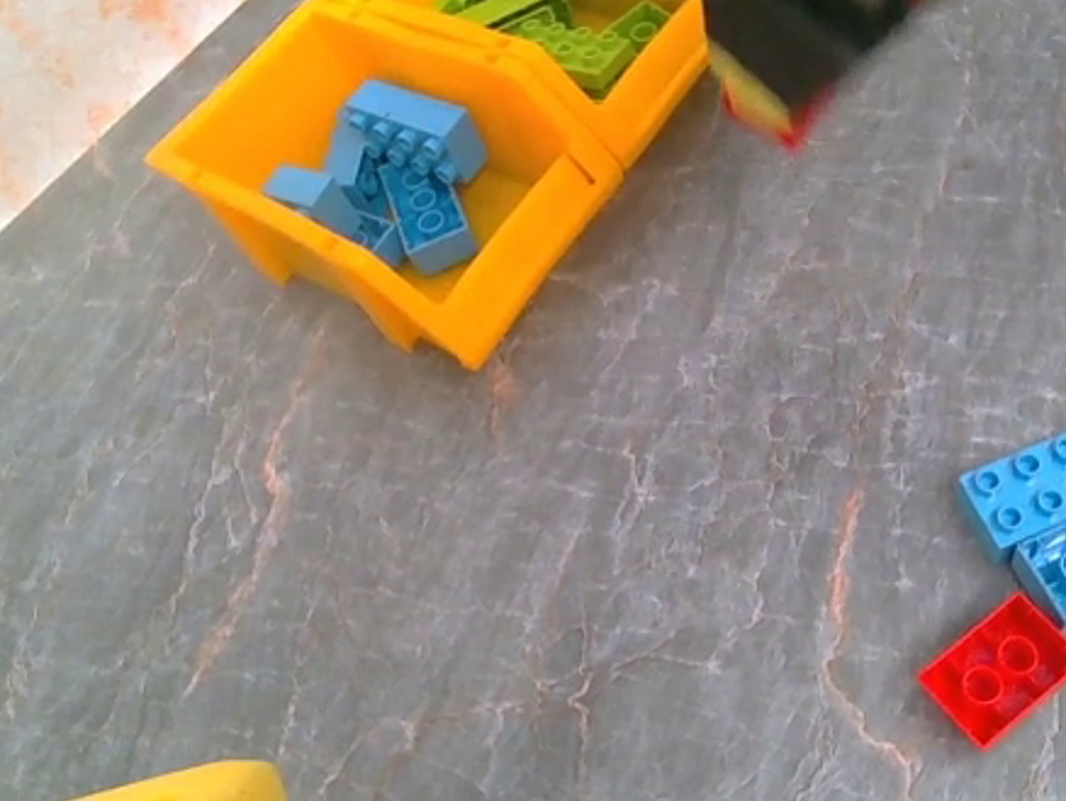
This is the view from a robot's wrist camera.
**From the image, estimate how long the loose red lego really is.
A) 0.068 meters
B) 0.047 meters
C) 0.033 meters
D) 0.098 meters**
B

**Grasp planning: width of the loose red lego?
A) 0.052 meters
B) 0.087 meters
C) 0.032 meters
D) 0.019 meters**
C

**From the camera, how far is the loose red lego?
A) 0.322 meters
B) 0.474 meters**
A

